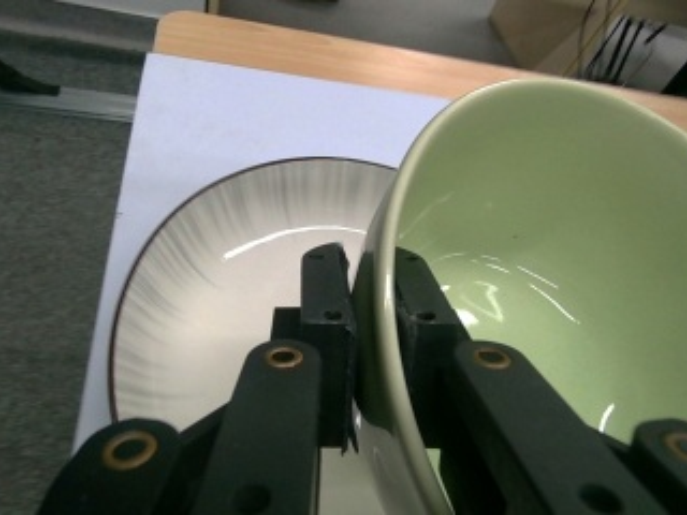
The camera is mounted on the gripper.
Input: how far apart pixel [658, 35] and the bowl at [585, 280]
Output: 2623 mm
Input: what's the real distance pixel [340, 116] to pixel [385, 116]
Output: 32 mm
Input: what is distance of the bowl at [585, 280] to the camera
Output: 145 mm
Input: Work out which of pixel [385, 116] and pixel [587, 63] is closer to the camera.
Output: pixel [385, 116]
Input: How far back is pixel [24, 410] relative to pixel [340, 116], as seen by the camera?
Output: 390 mm
